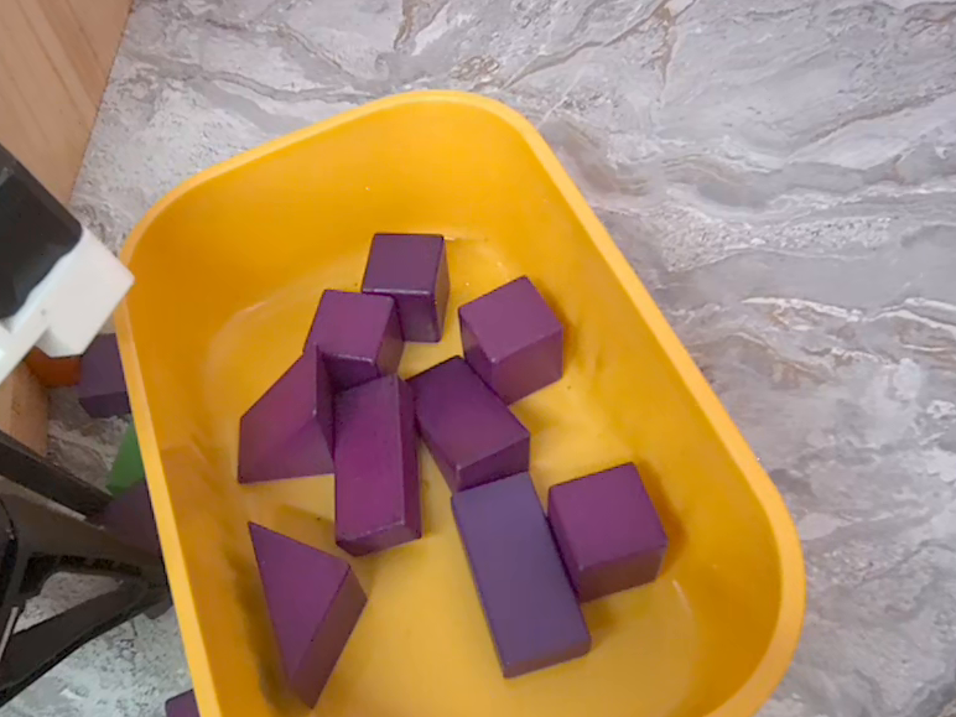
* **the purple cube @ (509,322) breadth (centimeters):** 3.5
